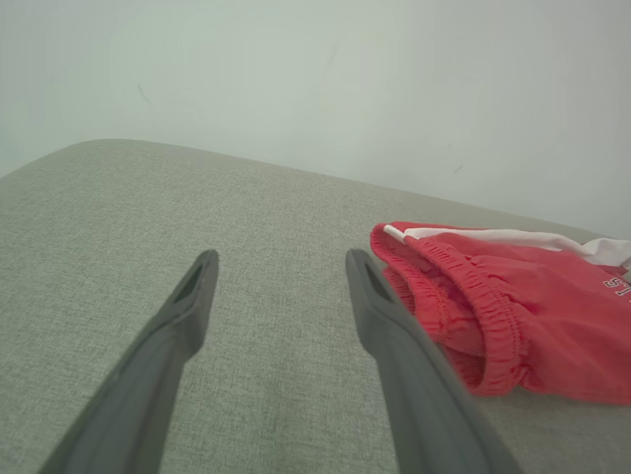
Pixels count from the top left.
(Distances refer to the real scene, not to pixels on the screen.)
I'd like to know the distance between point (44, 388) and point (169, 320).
Close to 13 cm.
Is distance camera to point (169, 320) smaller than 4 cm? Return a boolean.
False
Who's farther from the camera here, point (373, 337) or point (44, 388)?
Point (44, 388) is further away.
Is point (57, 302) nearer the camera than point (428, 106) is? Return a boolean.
True
